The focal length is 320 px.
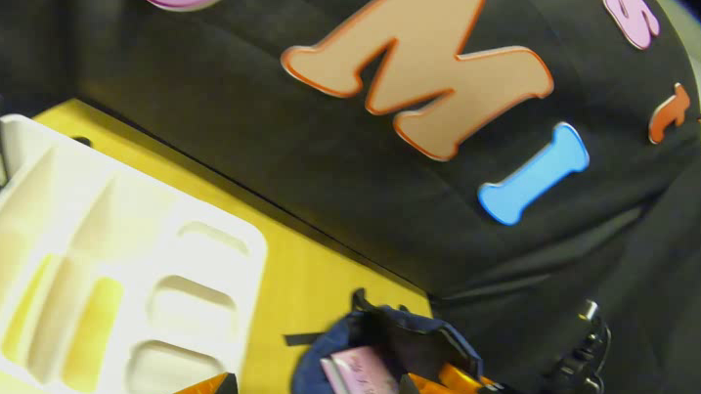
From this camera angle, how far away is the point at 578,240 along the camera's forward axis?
711mm

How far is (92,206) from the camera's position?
276 millimetres

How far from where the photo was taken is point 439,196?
2.010 ft

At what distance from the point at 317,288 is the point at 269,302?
13.9 centimetres

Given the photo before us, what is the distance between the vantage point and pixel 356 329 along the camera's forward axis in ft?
1.750

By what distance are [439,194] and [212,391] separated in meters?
0.571

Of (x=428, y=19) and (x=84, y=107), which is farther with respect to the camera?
(x=84, y=107)

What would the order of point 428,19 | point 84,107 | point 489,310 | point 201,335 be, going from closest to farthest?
point 201,335, point 428,19, point 84,107, point 489,310

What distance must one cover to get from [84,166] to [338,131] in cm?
37.4

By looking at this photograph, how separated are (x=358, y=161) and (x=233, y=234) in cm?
29.7

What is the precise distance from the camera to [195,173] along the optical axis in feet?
2.008

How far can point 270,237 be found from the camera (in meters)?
0.645

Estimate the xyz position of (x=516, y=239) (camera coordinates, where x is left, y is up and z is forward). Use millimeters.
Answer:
(-417, -102, 699)

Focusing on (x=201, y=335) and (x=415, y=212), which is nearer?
(x=201, y=335)

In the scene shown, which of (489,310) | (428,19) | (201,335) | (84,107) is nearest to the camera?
(201,335)

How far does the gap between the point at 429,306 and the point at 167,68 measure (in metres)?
0.985

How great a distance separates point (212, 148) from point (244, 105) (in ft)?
0.436

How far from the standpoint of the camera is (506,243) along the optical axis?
71.1 centimetres

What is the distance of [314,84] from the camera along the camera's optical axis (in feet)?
1.425

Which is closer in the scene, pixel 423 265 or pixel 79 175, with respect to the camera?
pixel 79 175

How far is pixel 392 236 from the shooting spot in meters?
0.692

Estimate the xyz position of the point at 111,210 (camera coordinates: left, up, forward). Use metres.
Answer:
(0.273, -0.005, 0.286)

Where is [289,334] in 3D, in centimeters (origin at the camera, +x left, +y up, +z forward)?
(10.5, -27.2, 49.0)
